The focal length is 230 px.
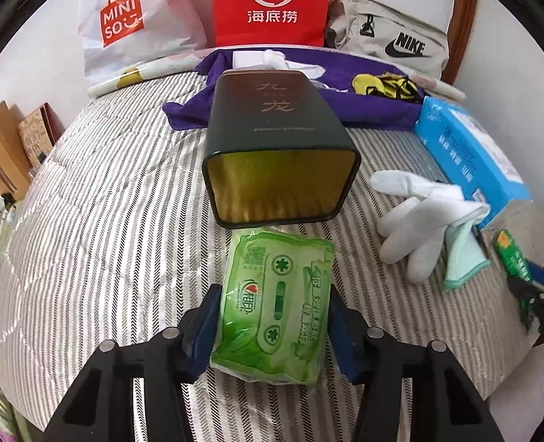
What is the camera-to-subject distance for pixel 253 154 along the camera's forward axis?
99mm

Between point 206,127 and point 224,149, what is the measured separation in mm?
140

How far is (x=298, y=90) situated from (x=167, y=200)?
12.5 centimetres

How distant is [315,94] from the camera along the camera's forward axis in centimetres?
13.6

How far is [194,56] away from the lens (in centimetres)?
29.4

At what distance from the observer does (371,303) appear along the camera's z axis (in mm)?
122

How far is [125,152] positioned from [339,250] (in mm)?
227

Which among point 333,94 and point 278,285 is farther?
point 333,94

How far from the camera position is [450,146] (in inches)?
6.94

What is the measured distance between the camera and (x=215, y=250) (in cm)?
13.8

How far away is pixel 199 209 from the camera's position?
15.5cm

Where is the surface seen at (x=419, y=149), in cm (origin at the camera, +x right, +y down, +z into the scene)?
(17.6, -8.8, 21.9)

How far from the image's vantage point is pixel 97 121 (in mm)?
244

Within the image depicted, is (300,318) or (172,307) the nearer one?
(300,318)

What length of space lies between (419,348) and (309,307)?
0.173ft

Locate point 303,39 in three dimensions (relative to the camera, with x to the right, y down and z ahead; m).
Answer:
(0.065, -0.381, 0.354)

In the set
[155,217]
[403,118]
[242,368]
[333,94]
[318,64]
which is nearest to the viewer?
[242,368]

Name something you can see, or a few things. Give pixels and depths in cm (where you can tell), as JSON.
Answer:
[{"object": "striped bedspread", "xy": [110, 196], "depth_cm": 16.2}, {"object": "red paper bag", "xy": [271, 9]}, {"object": "beige Nike pouch", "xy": [390, 35]}, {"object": "mint cloth", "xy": [464, 255], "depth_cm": 12.6}, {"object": "light green tissue pack", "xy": [274, 307], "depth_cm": 9.4}, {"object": "purple cloth", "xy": [374, 112], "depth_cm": 20.9}]
